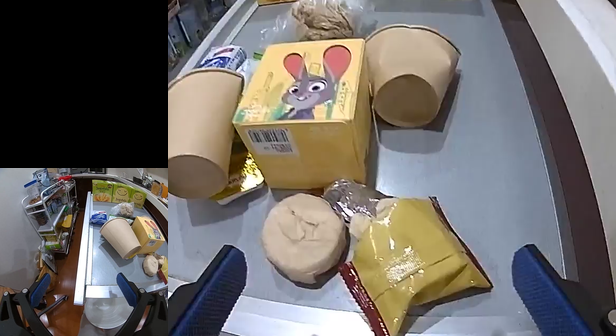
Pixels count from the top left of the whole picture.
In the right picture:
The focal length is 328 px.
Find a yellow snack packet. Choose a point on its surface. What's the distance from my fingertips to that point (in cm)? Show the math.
Where the fingertips would meet: pixel (384, 251), depth ≈ 12.9 cm
Yellow snack packet: pixel (418, 270), depth ≈ 16.5 cm
Forward = object depth - fingertip depth = 16.5 - 12.9 = 3.6 cm
Right of the fingertips ≈ 1.9 cm
Down from the fingertips ≈ 2.1 cm
Distance = √(forward² + right² + down²) = √(3.6² + 1.9² + 2.1²) = 4.6 cm
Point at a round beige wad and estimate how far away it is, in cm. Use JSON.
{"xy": [303, 246], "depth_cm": 18.6}
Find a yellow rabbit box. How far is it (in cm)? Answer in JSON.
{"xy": [307, 116], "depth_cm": 17.8}
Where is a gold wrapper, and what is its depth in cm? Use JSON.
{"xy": [244, 176], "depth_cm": 22.8}
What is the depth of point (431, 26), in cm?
36.4
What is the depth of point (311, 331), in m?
0.171
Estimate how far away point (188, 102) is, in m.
0.205
